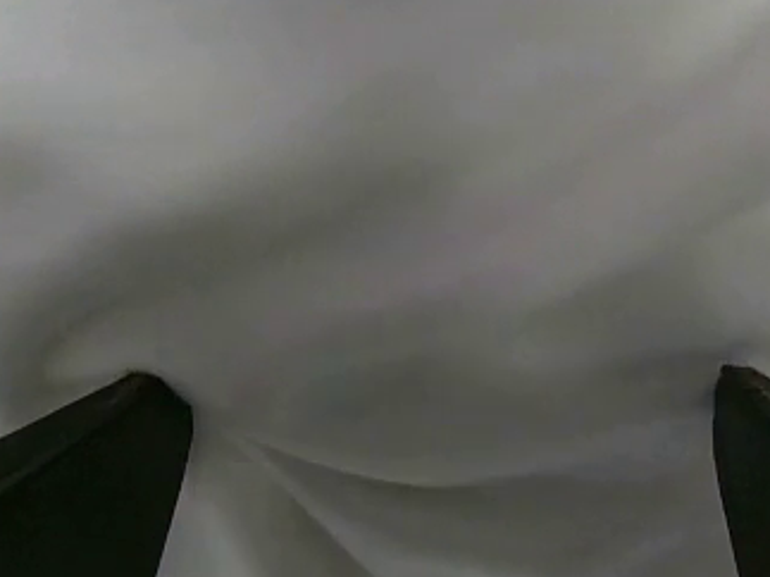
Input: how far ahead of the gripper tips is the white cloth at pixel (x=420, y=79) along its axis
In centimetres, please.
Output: 2.0 cm
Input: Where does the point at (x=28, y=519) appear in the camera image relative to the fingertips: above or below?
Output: Below
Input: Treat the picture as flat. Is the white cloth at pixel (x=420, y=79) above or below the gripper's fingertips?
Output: Above
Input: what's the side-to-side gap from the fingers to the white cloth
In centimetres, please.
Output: Left: 0.3 cm
